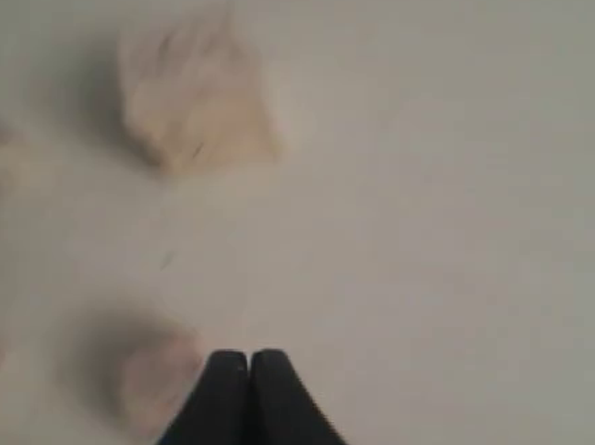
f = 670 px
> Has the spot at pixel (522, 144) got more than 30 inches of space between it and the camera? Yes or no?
No
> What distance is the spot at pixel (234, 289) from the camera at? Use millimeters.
404 millimeters
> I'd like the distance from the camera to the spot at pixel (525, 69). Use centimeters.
42.7 centimeters
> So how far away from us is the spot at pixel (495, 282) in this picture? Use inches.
14.7 inches
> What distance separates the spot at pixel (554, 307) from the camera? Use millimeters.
363 millimeters
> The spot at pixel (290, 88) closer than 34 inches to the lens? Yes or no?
Yes
